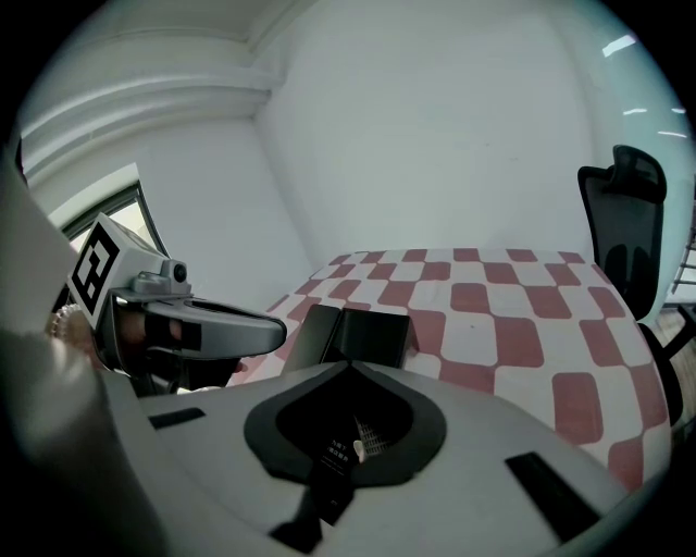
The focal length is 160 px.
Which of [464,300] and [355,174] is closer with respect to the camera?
[464,300]

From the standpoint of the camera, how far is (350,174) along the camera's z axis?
983mm

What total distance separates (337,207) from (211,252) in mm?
979

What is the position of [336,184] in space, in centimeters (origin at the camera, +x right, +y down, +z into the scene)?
(-10.0, -66.6, 107.2)

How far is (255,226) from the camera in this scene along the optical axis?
1217 mm

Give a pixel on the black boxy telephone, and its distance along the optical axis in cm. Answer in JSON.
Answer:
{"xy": [361, 335], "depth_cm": 14.2}

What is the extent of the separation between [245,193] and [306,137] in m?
0.65

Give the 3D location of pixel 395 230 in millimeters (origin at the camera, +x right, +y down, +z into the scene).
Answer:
(300, -323, 1059)

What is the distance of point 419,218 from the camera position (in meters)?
0.93

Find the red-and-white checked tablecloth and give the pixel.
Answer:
(512, 337)

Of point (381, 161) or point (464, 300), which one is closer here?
point (464, 300)

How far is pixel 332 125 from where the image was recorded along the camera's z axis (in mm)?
829

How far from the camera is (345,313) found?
165mm

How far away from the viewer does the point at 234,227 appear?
1.07 m

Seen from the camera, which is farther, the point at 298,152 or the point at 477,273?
the point at 298,152

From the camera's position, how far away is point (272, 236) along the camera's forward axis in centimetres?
135.7

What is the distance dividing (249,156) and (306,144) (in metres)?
0.56

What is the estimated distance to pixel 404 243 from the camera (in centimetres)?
107.6

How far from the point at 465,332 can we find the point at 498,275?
173 millimetres
